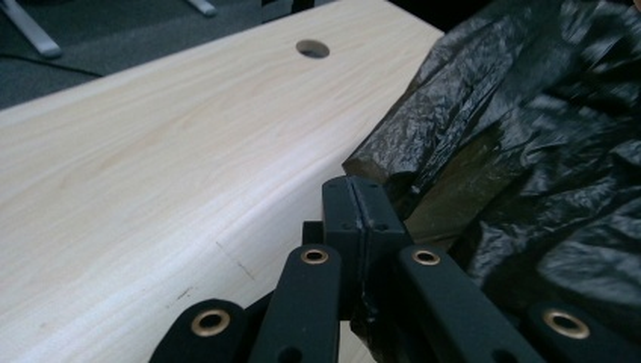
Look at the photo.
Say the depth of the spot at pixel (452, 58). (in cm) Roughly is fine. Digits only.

17

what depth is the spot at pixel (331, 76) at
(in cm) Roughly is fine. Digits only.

44

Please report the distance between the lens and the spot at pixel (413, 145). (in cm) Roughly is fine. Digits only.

15

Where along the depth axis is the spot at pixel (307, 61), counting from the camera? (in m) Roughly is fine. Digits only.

0.45

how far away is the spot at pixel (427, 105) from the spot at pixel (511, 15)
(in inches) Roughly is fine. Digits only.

3

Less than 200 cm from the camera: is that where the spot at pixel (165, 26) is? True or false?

true

